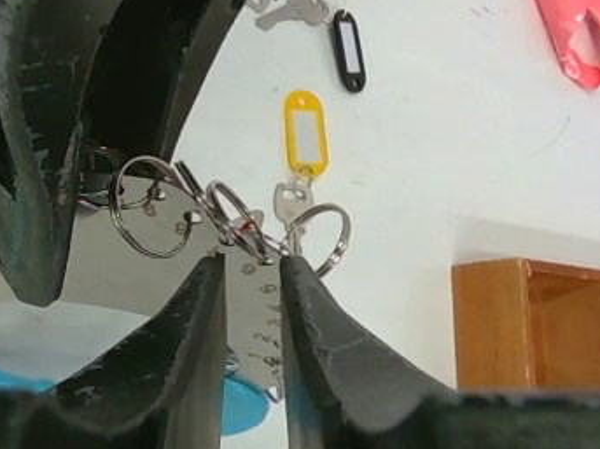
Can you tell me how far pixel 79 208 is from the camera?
0.15 m

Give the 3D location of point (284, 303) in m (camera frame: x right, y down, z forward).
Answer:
(-0.003, 0.014, 0.119)

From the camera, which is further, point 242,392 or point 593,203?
point 593,203

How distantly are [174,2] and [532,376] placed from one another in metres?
0.32

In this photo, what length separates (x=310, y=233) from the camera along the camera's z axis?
0.36 meters

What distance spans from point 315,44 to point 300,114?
0.05 metres

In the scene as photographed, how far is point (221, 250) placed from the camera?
0.15 meters

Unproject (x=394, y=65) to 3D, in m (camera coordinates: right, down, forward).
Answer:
(0.058, -0.098, 0.421)

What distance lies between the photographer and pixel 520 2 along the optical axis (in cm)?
52.1

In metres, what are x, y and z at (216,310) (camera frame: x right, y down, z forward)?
(-0.014, 0.014, 0.115)

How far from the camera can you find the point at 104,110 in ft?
0.48

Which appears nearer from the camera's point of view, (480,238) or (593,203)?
(480,238)

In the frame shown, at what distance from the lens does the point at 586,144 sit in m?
0.55

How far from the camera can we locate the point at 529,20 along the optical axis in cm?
52.4

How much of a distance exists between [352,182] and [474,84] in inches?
5.63

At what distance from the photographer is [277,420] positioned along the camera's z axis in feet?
1.08

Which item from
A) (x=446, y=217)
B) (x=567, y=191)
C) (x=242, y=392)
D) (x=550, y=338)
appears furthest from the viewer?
(x=567, y=191)

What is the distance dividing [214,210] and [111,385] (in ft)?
0.23

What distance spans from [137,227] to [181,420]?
8.6 cm

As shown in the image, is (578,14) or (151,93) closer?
(151,93)

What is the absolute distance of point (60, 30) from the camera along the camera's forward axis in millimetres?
89

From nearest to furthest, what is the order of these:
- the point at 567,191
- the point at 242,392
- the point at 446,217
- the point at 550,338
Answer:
1. the point at 242,392
2. the point at 446,217
3. the point at 550,338
4. the point at 567,191

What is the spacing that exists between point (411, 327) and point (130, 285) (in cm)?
26.1
